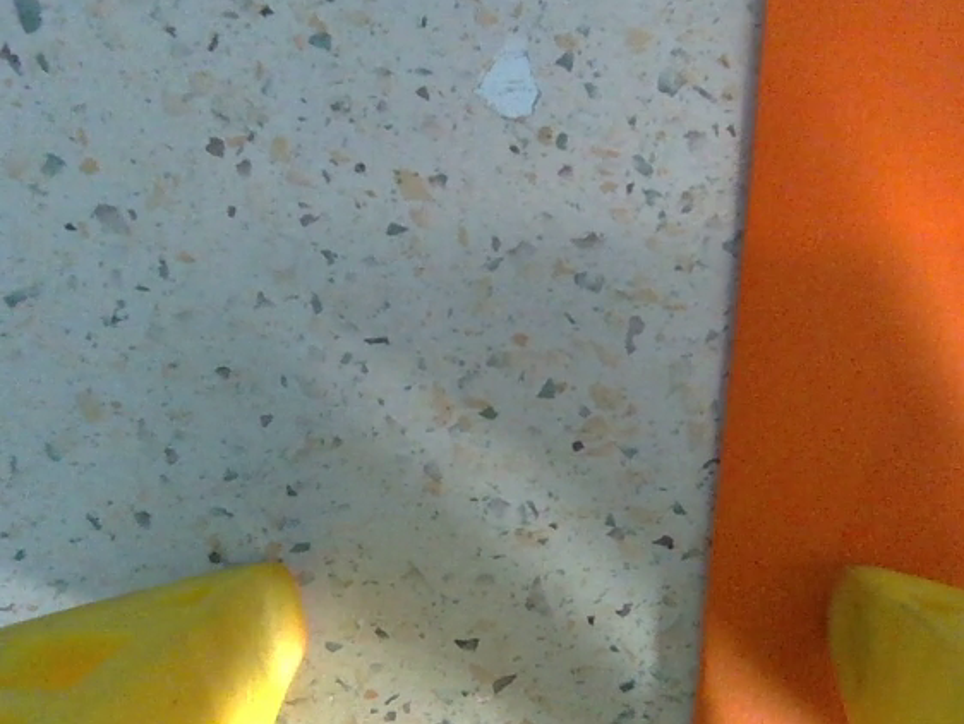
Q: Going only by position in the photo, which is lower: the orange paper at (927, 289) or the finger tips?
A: the finger tips
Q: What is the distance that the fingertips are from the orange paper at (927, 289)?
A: 0.067 metres
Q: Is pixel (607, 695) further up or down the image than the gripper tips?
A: down
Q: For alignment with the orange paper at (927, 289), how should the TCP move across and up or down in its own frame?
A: right 0.050 metres and up 0.040 metres
